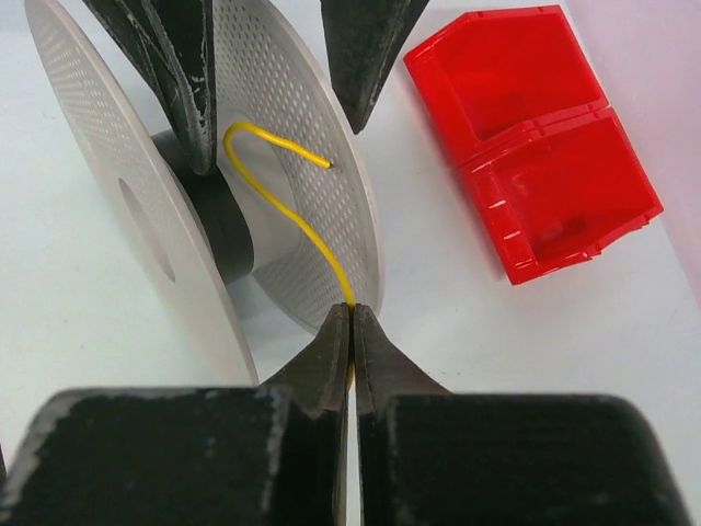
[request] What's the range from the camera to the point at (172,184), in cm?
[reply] 12.4 cm from the camera.
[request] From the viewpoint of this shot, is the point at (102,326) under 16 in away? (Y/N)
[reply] Y
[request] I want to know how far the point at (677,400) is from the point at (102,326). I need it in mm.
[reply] Close to 580 mm.
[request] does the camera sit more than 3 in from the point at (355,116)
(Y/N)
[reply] Y
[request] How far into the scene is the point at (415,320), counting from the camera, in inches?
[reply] 14.5 in or so.
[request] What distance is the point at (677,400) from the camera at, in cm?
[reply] 48.1 cm or so.
